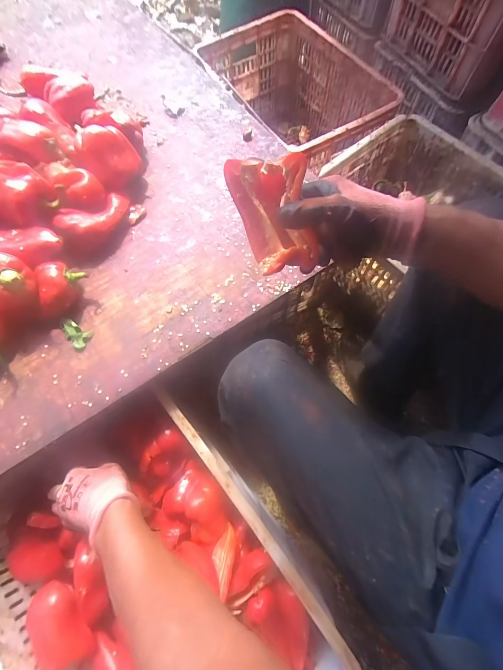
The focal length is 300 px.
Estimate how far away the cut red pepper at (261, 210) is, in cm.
33.4
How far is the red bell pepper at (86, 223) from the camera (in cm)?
49.0
